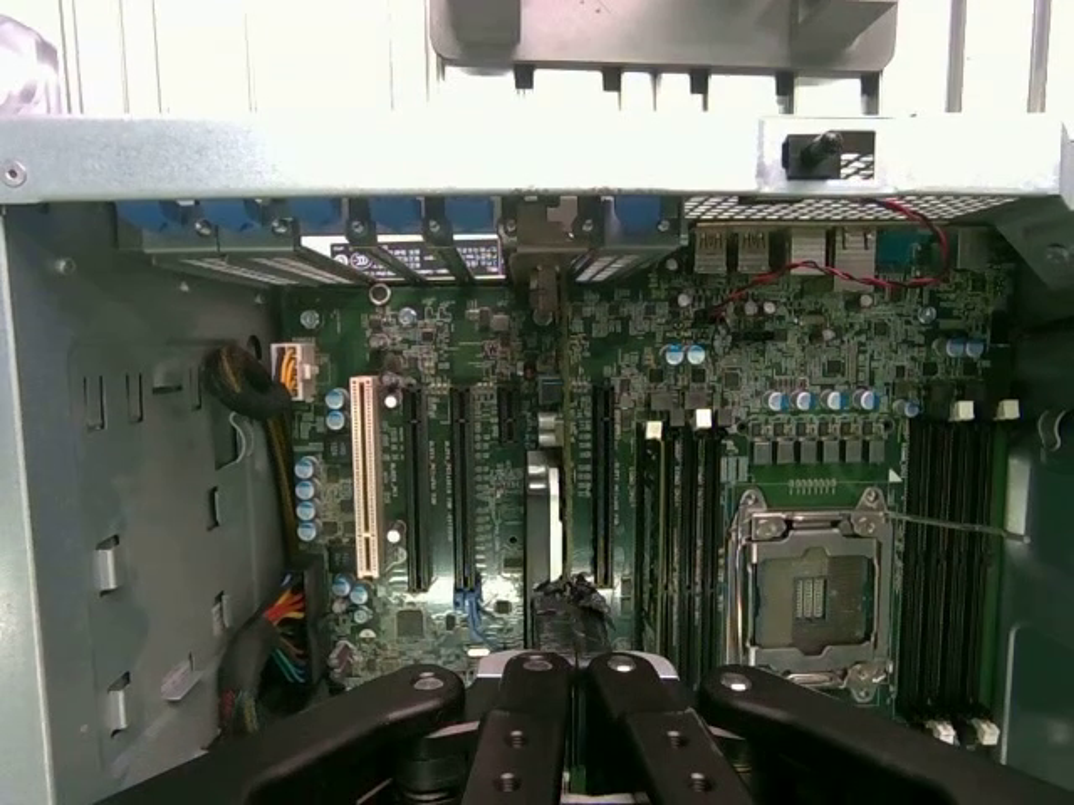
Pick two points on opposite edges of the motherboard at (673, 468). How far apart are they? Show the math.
Actual size ≈ 31.2 cm
Opposite edges: (295, 445), (990, 489)
Size in the image = √((990 - 295)² + (489 - 445)²) = 696 px
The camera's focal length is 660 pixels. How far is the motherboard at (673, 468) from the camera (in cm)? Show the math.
Depth = focal length · actual size / size in the image = 660 · 31.2 / 696 = 29.6 cm
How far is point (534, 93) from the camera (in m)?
0.295
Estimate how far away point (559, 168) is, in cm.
13.5
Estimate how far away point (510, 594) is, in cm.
29.7
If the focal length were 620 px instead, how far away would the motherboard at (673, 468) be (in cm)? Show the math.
Depth = focal length · actual size / size in the image = 620 · 31.2 / 696 = 27.8 cm
